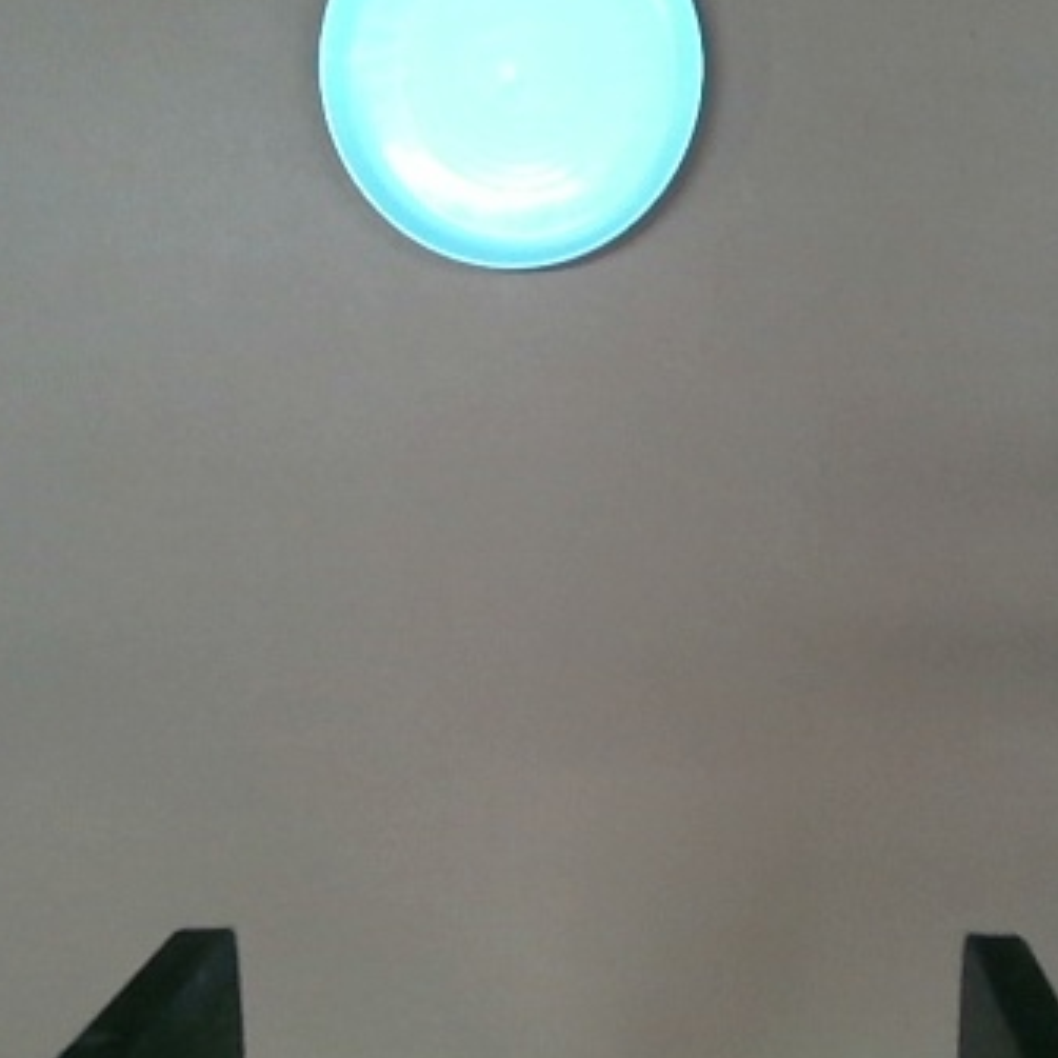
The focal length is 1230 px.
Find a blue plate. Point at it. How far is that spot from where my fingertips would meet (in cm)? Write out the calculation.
Where the fingertips would meet: at (599, 1003), depth ≈ 16.4 cm
Blue plate: at (510, 23), depth ≈ 59.0 cm
Ahead = object depth − fingertip depth = 59.0 − 16.4 = 42.6 cm
Right of the fingertips ≈ -7.0 cm
Down from the fingertips ≈ -31.2 cm
Straight-line distance = √(ahead² + right² + down²) = √(42.6² + (-7.0)² + (-31.2)²) = 53.3 cm
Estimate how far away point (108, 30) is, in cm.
60.6
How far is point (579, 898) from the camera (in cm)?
68.1
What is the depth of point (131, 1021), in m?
0.127
